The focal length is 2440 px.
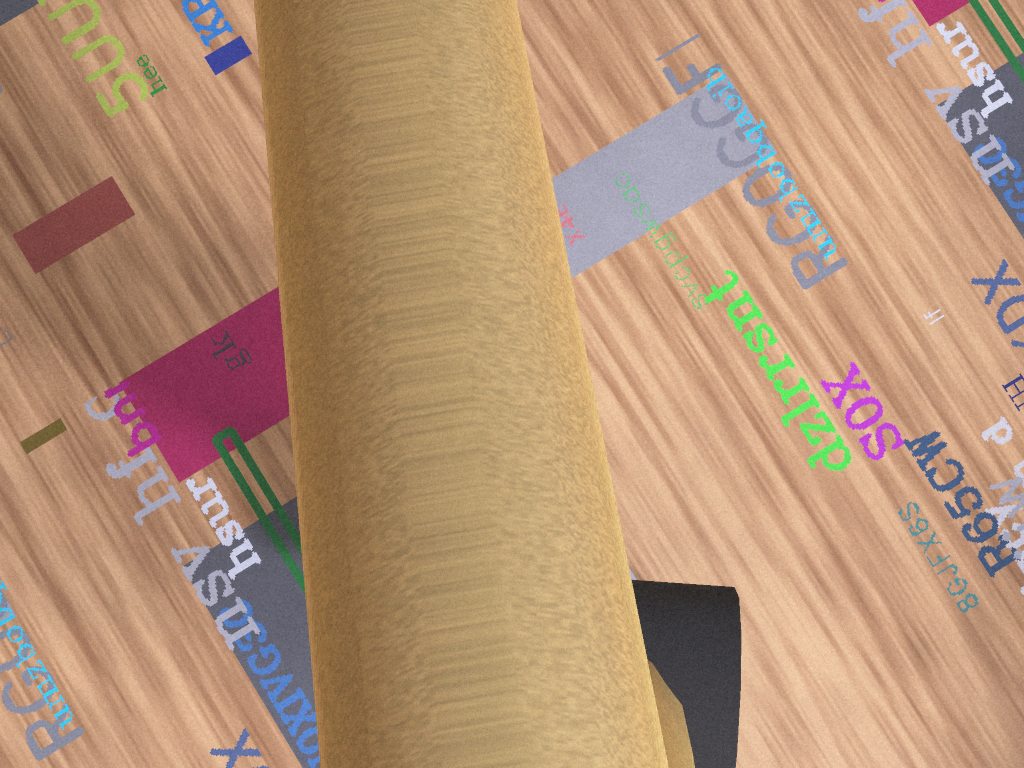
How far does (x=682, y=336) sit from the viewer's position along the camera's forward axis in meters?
0.769

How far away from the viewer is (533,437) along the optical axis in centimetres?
36.2

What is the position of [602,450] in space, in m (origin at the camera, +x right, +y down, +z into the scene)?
(0.014, 0.010, 0.381)

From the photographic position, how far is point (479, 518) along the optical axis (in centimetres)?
34.8

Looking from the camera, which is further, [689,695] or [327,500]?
[689,695]

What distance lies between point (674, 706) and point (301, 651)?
9.19 inches

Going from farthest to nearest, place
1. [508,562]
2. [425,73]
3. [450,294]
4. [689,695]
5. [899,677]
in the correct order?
[899,677], [689,695], [425,73], [450,294], [508,562]

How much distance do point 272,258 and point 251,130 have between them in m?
0.042

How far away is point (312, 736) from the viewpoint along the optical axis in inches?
29.55

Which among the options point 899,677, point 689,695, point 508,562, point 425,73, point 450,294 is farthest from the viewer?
point 899,677

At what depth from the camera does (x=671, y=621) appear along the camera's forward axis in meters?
0.565

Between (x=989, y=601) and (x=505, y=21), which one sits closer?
(x=505, y=21)

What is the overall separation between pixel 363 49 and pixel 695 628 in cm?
19.7

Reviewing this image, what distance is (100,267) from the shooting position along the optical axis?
2.531 ft

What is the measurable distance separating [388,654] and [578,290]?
44.0cm

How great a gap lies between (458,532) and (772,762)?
0.423 metres

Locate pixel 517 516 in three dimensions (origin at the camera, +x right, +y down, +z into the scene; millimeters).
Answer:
(1, 19, 350)

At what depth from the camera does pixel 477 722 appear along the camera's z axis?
32.5cm

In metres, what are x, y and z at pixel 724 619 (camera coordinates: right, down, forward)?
(0.049, 0.055, 0.567)

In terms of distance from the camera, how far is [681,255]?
772 millimetres

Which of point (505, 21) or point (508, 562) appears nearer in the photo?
point (508, 562)

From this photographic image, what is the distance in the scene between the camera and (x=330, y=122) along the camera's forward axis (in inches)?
16.14

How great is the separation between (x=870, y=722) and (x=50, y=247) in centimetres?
29.7
